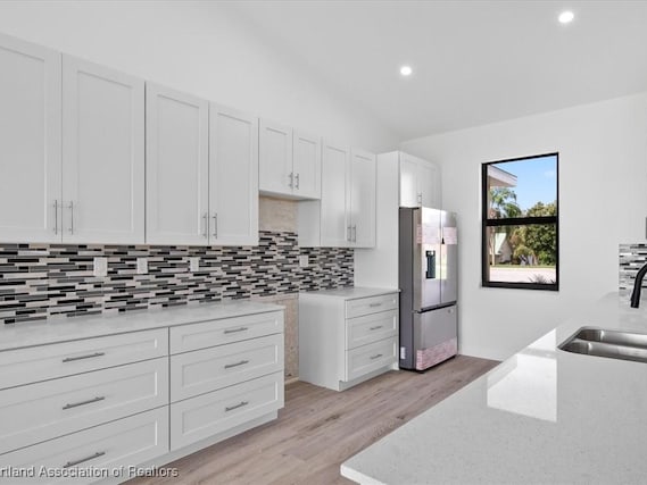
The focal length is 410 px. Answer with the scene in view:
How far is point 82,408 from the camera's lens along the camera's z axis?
79.9 inches

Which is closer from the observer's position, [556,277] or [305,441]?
[305,441]

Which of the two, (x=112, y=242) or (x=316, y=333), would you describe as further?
(x=316, y=333)

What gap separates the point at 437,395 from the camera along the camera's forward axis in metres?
3.49

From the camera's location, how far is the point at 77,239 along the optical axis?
223 centimetres

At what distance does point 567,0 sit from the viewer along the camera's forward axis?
2795 millimetres

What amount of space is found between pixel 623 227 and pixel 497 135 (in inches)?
61.0

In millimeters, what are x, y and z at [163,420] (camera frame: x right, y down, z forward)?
(-888, 991, 2320)

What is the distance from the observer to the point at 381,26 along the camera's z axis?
3.35m

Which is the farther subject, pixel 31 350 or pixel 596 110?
pixel 596 110

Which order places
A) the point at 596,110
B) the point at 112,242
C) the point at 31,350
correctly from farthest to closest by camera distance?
the point at 596,110
the point at 112,242
the point at 31,350

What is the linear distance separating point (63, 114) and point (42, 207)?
50 cm

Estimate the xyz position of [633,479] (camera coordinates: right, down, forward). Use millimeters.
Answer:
(489, 375, 637)

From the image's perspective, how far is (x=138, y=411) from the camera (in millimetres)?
2215

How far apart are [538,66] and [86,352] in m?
3.94

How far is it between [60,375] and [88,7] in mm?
2202

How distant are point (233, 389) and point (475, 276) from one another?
10.1ft

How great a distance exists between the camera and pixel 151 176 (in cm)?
254

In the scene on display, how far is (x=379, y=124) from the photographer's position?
192 inches

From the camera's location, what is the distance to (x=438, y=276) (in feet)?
14.1

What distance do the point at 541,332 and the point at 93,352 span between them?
13.1 ft

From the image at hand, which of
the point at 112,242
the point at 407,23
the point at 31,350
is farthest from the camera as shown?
the point at 407,23

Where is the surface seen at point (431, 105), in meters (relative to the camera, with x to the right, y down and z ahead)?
(1.16, -1.47, 4.39)
